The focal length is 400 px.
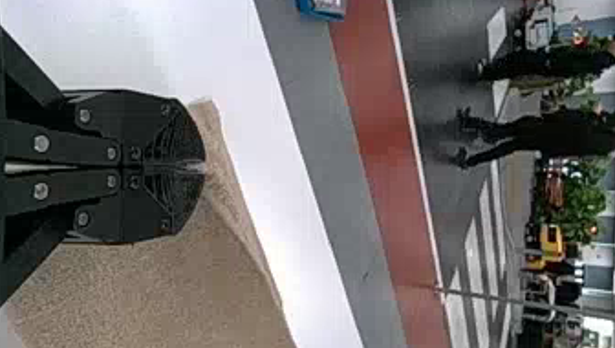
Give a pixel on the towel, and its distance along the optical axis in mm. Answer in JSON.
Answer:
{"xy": [163, 306], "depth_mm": 313}

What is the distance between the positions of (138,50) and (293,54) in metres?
1.585

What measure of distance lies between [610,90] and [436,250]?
34.793 feet

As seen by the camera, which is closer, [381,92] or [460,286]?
[381,92]

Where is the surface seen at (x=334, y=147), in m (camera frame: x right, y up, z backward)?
(0.144, 0.141, -2.094)

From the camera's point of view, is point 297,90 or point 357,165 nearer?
point 297,90

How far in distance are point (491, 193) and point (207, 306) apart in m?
6.082

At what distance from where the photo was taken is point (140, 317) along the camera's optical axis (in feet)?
0.976

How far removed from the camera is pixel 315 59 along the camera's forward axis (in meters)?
1.953

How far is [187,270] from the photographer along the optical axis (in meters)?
0.329

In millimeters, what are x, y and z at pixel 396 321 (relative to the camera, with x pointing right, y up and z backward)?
(631, -1042, -2775)

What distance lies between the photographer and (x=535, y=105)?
27.813 ft

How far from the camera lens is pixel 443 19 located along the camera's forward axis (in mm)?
3811

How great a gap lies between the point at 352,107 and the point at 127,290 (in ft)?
6.768

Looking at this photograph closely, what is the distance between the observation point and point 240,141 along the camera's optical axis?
38.1 cm

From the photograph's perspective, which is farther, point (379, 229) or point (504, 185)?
point (504, 185)

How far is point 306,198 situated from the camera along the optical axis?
0.466 meters

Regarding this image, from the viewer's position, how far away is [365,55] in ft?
7.910
